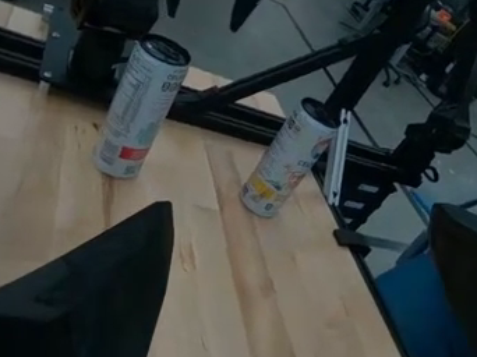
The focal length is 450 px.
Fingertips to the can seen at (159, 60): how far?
35.4 cm
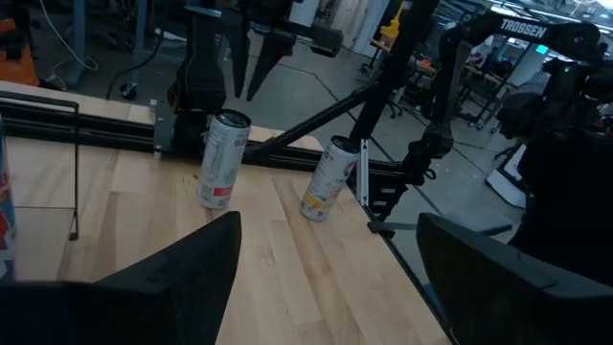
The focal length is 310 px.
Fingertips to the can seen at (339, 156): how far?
40.7 cm
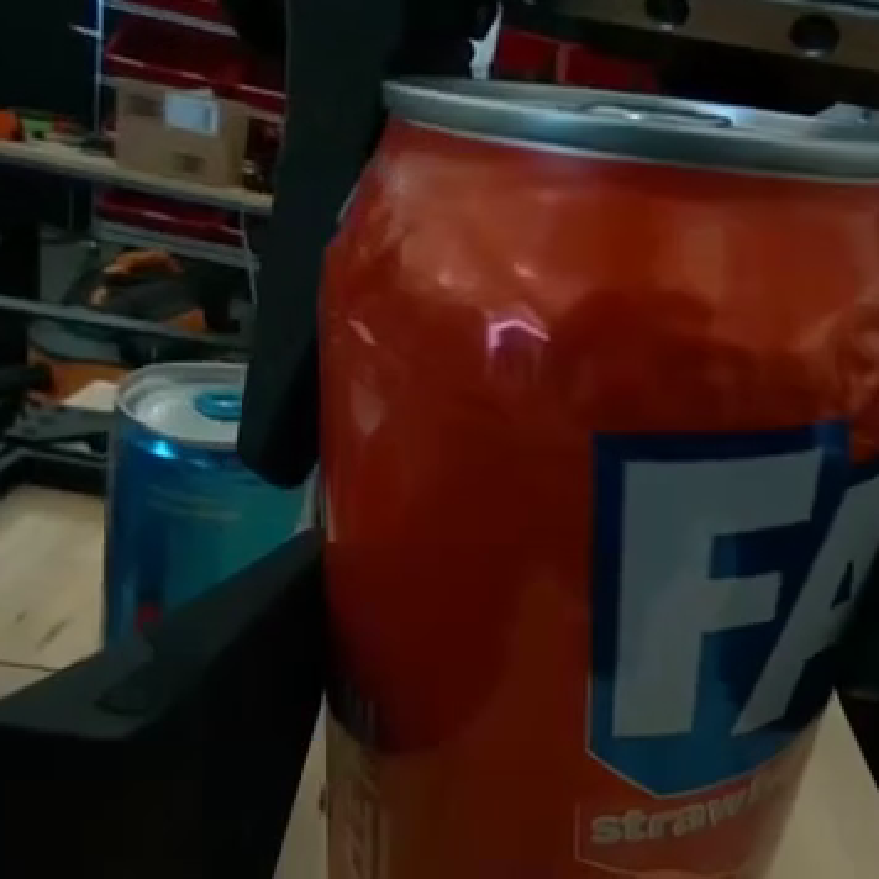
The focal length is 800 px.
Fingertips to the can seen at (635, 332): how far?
5.7 cm
